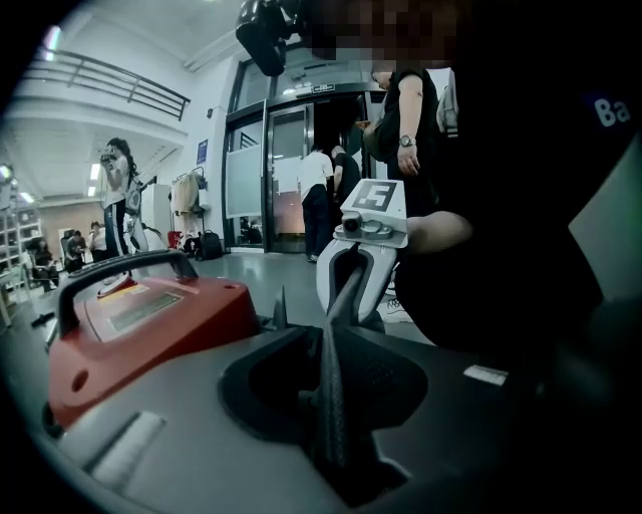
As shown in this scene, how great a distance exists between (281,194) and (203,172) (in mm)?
1376

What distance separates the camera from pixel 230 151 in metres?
2.22

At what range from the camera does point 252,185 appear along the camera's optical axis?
7.304ft

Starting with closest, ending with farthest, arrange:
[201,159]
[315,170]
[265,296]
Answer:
1. [265,296]
2. [315,170]
3. [201,159]

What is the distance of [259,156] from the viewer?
2097mm

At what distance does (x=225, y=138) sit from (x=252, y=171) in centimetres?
97.7

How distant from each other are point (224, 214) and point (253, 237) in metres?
0.70

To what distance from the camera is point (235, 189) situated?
2.30 meters

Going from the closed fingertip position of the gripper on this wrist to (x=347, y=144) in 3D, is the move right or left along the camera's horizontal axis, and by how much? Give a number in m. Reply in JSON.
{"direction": "right", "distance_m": 0.355}

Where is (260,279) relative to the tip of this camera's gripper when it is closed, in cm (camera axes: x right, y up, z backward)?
(-56.9, -16.7, -121.7)

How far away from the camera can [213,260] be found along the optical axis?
6.265 ft

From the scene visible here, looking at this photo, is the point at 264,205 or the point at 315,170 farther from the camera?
the point at 264,205

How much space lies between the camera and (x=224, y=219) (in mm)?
2398

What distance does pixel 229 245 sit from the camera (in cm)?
252.0

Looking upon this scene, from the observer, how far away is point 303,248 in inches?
88.43

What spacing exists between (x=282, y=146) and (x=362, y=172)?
4.198 ft

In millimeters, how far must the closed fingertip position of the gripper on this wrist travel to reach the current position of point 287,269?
1549

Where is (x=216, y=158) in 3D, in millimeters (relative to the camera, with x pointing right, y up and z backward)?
(-1798, 1666, -2023)

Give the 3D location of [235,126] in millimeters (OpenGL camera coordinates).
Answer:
(-1597, 2383, -2083)

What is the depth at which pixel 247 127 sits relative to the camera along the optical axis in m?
2.08

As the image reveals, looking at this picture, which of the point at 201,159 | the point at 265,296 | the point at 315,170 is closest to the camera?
the point at 265,296

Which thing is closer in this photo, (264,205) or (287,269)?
(287,269)

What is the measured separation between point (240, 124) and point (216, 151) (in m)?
0.67

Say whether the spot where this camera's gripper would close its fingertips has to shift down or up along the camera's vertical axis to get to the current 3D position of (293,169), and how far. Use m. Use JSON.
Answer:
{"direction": "up", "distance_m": 1.306}

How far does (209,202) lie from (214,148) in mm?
1011

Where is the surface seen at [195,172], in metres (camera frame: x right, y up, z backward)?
(-1.999, 1.321, -1.811)
